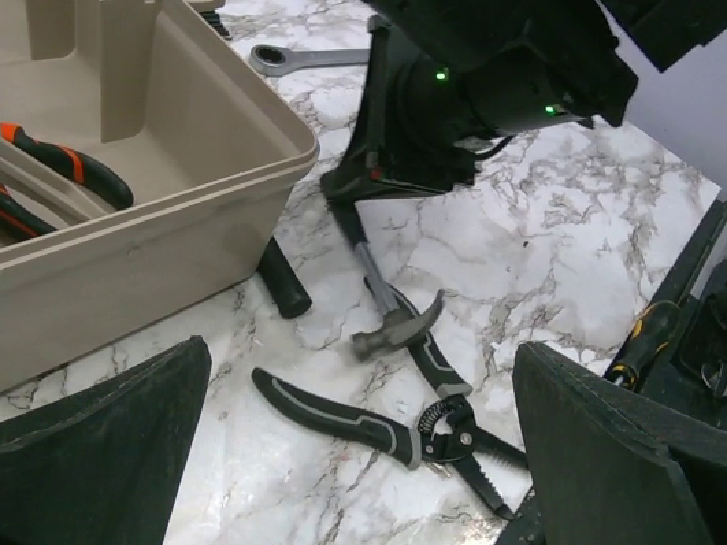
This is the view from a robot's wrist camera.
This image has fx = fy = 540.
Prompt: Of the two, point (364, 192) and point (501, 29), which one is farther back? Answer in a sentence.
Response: Point (364, 192) is further.

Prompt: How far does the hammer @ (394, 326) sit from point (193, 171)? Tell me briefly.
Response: Close to 17.0 cm.

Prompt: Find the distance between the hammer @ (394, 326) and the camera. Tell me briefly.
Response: Approximately 34.3 cm.

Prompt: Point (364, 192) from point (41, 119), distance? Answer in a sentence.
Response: It's about 22.8 cm.

